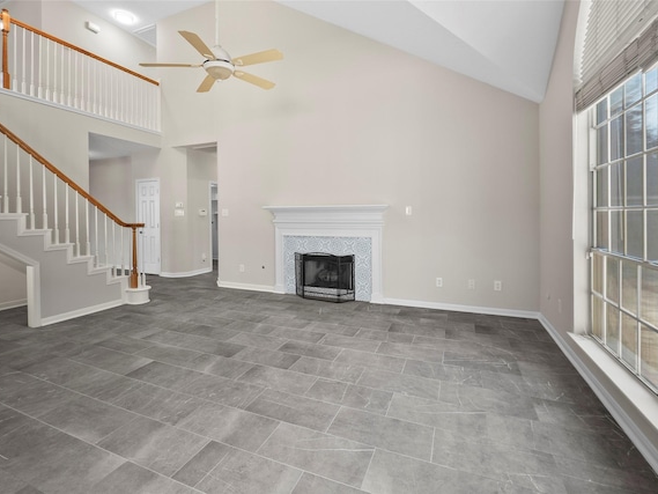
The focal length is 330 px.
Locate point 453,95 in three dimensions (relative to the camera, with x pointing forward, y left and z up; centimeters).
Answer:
(431, -160, 195)

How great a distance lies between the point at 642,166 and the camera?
1.95m

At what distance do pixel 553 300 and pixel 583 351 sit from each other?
3.73 ft

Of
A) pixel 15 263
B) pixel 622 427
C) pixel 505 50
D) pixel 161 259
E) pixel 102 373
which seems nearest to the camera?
pixel 622 427

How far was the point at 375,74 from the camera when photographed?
15.4 feet

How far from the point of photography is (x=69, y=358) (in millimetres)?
2796

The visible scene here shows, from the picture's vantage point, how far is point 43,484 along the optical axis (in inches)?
56.1

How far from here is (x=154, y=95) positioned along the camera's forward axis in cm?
655

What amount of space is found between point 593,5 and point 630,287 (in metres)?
1.94

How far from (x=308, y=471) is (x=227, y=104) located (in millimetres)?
5826

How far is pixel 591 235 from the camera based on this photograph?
2.62m

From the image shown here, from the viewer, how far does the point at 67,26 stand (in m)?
6.07

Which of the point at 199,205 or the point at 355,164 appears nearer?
the point at 355,164

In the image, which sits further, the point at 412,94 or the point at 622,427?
the point at 412,94

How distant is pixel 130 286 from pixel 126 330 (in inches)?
56.2

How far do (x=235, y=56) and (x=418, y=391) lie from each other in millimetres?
5960

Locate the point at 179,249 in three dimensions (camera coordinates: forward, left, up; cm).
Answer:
(686, 318, -5)

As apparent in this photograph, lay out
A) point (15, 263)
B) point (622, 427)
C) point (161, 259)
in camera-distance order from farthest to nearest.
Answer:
1. point (161, 259)
2. point (15, 263)
3. point (622, 427)

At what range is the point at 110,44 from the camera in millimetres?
6945

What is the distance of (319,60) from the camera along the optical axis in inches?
198

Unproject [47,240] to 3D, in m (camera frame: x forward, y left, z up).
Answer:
(3.74, 3.32, 0.08)

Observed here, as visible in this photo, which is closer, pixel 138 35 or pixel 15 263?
pixel 15 263

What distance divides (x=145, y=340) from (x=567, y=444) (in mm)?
3429
